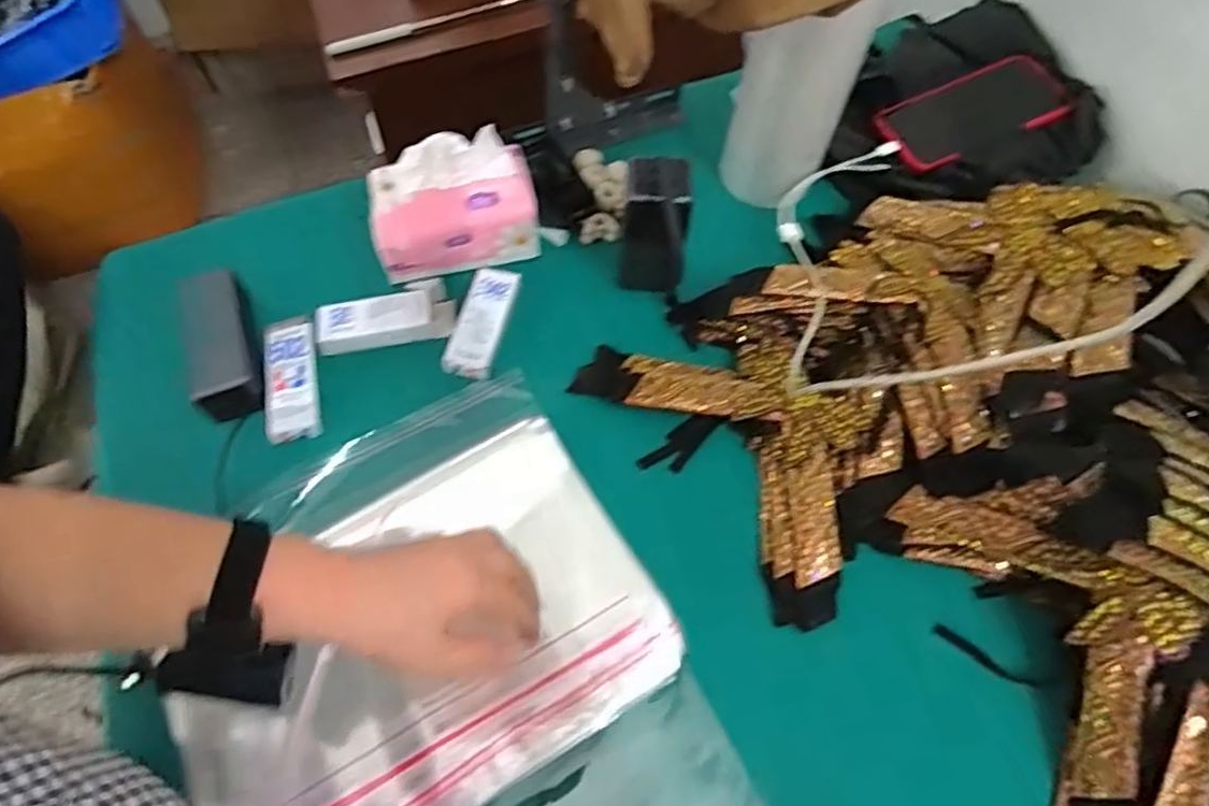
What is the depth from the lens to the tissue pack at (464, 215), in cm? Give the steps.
Edges: (369, 218), (534, 188)
Physical size parallel to the image plane ≈ 15.7 cm
Size in the image = √((534 - 369)² + (218 - 188)²) = 168 px
Focal length ≈ 710 px
Depth = focal length · physical size / size in the image = 710 · 15.7 / 168 = 66.4 cm
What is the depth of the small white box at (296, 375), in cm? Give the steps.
Edges: (285, 322), (295, 441)
Physical size parallel to the image plane ≈ 10.4 cm
Size in the image = √((295 - 285)² + (441 - 322)²) = 119 px
Depth = focal length · physical size / size in the image = 710 · 10.4 / 119 = 62.1 cm
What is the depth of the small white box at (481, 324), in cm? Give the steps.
Edges: (500, 269), (460, 377)
Physical size parallel to the image plane ≈ 10.4 cm
Size in the image = √((500 - 460)² + (377 - 269)²) = 115 px
Depth = focal length · physical size / size in the image = 710 · 10.4 / 115 = 64.2 cm
